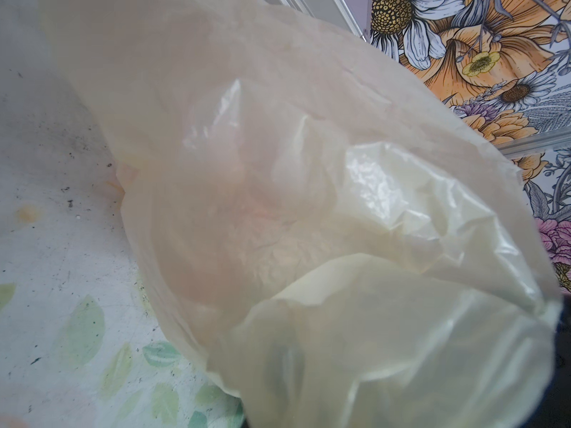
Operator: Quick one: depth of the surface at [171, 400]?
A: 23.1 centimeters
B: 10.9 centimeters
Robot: A
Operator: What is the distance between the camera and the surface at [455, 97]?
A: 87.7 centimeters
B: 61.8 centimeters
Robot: B
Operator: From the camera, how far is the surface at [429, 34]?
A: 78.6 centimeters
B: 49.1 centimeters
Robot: B
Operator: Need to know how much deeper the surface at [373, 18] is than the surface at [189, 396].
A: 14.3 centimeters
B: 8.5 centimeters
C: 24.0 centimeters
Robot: C
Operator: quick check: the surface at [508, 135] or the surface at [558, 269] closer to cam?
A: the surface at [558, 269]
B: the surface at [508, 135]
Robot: A
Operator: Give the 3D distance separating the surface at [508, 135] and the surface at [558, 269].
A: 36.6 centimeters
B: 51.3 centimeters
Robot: A
